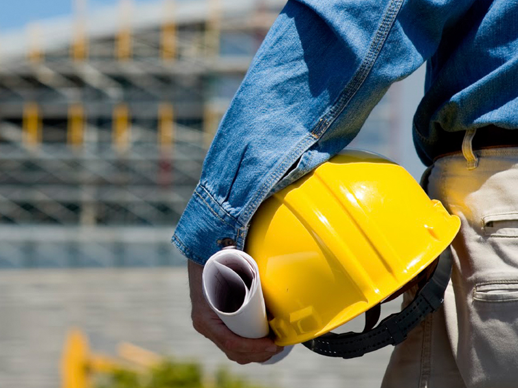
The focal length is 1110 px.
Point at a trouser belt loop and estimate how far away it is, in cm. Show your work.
Position in the image: (469, 149)
Edges: (468, 129), (471, 169)
Apparent span = sqrt((471 - 468)^2 + (169 - 129)^2) = 40 px
Real span ≈ 4.4 cm
Depth = focal length * real span / apparent span = 1110 * 4.4 / 40 = 122.1 cm
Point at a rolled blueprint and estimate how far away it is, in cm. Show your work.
Position in the image: (237, 294)
Edges: (216, 253), (272, 363)
Apparent span = sqrt((272 - 216)^2 + (363 - 253)^2) = 123 px
Real span ≈ 13.4 cm
Depth = focal length * real span / apparent span = 1110 * 13.4 / 123 = 120.9 cm
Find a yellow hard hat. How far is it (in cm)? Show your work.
Position in the image: (344, 242)
Edges: (264, 297), (421, 190)
Apparent span = sqrt((421 - 264)^2 + (297 - 190)^2) = 190 px
Real span ≈ 20.5 cm
Depth = focal length * real span / apparent span = 1110 * 20.5 / 190 = 119.8 cm
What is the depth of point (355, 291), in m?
1.192
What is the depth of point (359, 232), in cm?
118.9
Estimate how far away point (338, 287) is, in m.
1.195
